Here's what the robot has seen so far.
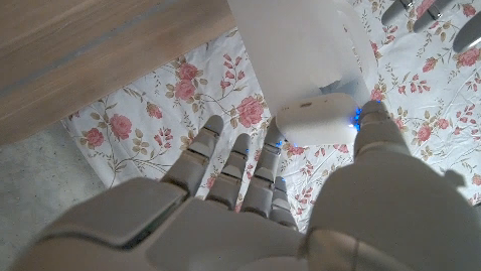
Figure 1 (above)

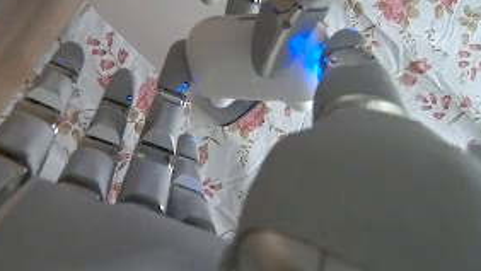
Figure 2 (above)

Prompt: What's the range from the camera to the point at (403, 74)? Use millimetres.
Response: 794 mm.

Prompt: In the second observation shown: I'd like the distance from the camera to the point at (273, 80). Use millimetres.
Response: 150 mm.

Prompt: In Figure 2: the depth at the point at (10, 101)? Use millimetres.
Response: 617 mm.

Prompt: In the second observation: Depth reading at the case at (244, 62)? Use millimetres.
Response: 147 mm.

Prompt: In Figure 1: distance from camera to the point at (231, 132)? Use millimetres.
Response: 717 mm.

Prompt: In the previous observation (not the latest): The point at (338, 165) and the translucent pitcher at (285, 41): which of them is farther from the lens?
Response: The point at (338, 165).

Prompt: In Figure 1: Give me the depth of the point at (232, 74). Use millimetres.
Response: 690 mm.

